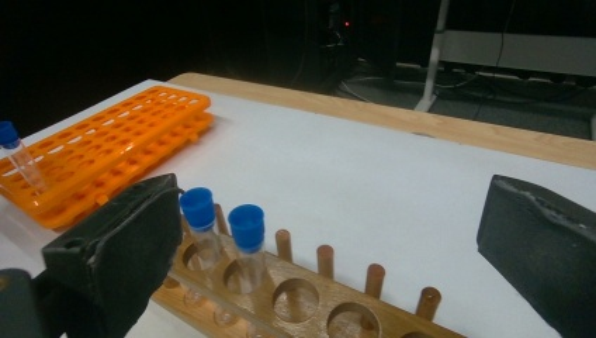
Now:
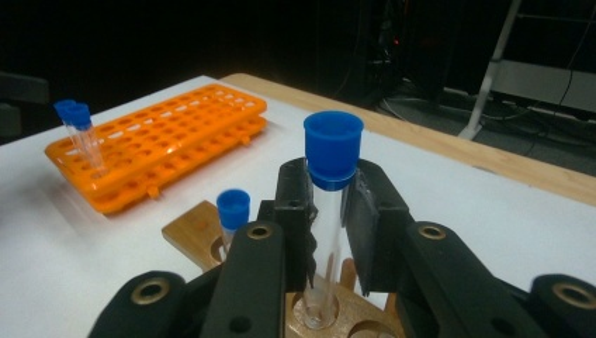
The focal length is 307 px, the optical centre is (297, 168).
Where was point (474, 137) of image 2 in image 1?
[430, 107]
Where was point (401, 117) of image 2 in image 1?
[360, 97]
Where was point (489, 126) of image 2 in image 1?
[443, 94]
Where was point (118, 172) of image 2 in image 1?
[61, 186]
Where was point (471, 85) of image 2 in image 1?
[422, 57]
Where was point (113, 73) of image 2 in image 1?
[56, 89]
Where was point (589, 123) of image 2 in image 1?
[530, 81]
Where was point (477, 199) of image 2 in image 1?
[414, 162]
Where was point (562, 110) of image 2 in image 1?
[506, 72]
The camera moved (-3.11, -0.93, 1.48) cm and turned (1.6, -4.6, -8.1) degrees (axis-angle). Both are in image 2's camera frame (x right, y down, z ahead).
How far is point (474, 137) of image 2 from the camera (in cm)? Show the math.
Match in image 1: (430, 107)
Lens distortion: small
Without the rotation = (430, 107) rotated by (-1.6, 4.6, 8.1) degrees = (467, 135)
Parallax in x = 467 − 474 = -7 px, too small to triangulate
Depth by eye ≈ 159.6 cm
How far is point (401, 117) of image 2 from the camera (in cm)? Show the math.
Match in image 1: (360, 97)
Lens distortion: small
Without the rotation = (360, 97) rotated by (-1.6, 4.6, 8.1) degrees = (395, 116)
Parallax in x = 395 − 401 = -6 px, too small to triangulate
Depth by eye ≈ 180.3 cm
